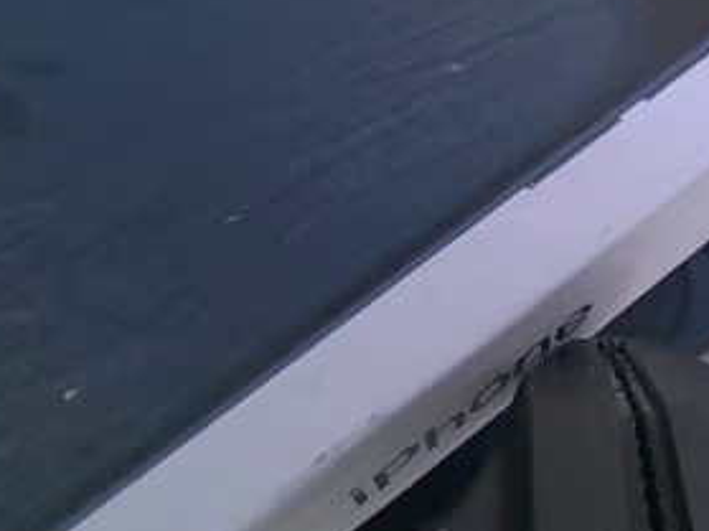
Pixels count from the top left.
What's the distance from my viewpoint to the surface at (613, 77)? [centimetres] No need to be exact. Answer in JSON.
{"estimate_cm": 9}
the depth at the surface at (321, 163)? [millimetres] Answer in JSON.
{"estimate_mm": 92}
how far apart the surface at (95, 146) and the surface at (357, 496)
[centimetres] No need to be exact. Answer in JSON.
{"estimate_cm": 4}
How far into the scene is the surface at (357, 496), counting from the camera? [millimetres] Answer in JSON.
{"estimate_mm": 93}
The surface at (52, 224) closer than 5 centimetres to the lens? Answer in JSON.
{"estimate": false}
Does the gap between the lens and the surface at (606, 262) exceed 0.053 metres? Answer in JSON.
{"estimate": true}
